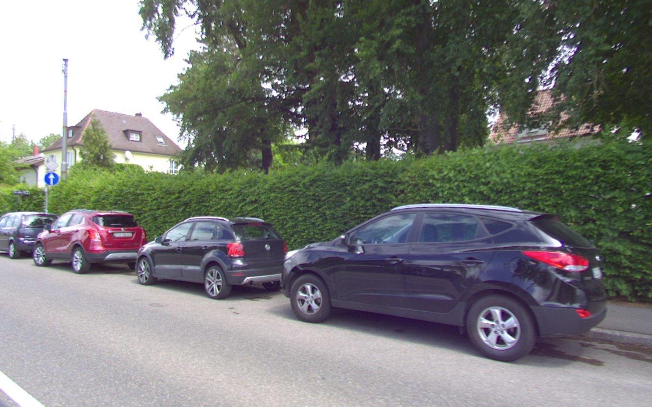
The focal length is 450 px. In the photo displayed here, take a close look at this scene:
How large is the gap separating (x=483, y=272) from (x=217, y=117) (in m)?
17.7

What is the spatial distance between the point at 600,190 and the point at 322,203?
620cm

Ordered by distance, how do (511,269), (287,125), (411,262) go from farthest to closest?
(287,125), (411,262), (511,269)

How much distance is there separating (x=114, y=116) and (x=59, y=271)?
37912mm

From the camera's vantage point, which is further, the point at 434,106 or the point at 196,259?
the point at 434,106

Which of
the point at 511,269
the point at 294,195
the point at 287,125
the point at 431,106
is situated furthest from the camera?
the point at 287,125

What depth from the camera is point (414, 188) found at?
9603 millimetres

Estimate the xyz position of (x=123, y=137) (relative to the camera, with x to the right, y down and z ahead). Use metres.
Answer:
(-20.39, -6.46, 44.37)

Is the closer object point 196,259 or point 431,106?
point 196,259

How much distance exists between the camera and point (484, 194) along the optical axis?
8676 mm

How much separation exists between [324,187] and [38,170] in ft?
183

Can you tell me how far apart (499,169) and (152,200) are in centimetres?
1211

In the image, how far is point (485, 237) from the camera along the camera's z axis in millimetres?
5020

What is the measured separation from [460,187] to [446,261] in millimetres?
4154

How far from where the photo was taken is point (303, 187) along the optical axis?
1154 cm

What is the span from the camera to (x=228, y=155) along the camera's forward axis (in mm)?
22894

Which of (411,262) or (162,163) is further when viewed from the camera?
(162,163)

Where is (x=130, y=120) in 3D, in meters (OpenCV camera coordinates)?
(-20.93, -8.63, 47.12)

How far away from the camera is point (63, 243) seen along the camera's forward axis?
1198cm

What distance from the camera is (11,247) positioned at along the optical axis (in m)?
14.8

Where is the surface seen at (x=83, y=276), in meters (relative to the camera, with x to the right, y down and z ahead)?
(-6.31, 1.83, 11.42)

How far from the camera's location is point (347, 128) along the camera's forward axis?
19338 millimetres

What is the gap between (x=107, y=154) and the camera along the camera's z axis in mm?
32920
